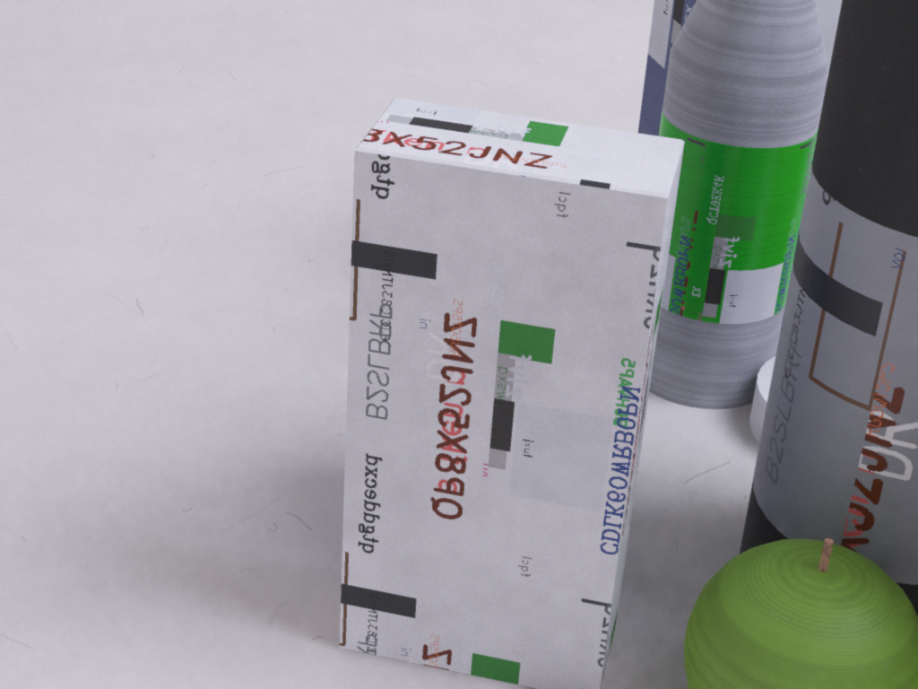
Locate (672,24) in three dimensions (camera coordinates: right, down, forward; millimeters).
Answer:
(88, -131, 660)

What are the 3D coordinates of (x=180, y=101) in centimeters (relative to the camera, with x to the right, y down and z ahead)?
(-15.6, -13.6, 90.1)

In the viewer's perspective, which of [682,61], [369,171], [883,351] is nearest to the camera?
[369,171]

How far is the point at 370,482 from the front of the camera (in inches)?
18.83

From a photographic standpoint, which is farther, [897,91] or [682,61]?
[682,61]

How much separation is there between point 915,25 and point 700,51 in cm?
17.4

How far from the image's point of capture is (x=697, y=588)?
0.552 metres

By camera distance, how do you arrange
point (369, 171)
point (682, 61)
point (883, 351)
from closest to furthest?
1. point (369, 171)
2. point (883, 351)
3. point (682, 61)

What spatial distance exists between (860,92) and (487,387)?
13.2cm

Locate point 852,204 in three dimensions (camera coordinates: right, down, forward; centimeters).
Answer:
(11.1, -4.0, 45.5)

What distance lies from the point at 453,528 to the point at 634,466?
57mm

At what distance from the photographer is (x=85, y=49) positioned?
3.159 feet

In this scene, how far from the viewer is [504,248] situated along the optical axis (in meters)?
0.430

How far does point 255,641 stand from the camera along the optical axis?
0.514m

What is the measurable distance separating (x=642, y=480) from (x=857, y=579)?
15.6 cm

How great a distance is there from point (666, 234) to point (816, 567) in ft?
0.351

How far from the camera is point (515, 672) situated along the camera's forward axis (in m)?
0.501

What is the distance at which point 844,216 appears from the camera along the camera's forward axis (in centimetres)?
45.8

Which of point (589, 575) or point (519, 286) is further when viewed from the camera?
point (589, 575)

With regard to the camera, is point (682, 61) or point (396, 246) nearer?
point (396, 246)

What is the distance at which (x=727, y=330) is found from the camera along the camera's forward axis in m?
0.634

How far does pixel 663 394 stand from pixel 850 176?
0.216 meters

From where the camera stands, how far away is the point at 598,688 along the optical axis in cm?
49.6
